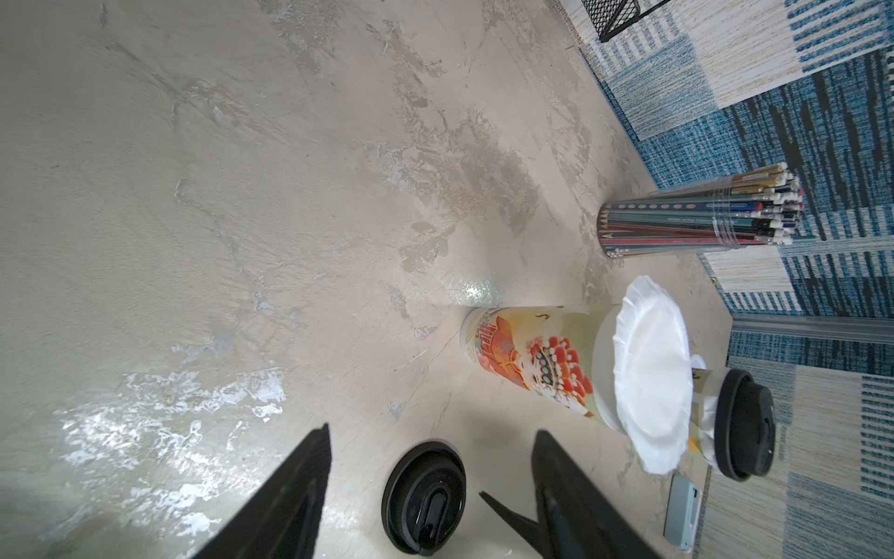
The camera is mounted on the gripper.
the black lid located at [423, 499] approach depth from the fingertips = 98 mm
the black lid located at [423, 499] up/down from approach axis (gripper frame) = 204 mm down
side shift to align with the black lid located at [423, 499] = 7 mm left
